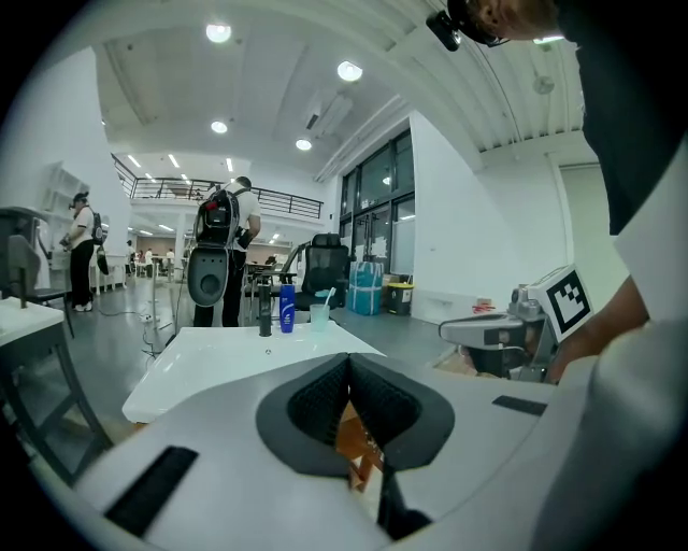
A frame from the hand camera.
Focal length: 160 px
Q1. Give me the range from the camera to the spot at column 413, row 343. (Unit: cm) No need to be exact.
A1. 156 cm

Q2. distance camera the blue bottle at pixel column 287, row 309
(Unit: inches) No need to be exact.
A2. 22 in

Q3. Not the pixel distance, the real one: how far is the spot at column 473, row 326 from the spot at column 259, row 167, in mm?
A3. 7133 mm

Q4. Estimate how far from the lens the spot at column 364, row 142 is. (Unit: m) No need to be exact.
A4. 4.05 m

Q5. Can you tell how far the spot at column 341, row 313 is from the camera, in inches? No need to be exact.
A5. 103 in

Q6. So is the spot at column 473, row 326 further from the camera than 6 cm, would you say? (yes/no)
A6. Yes

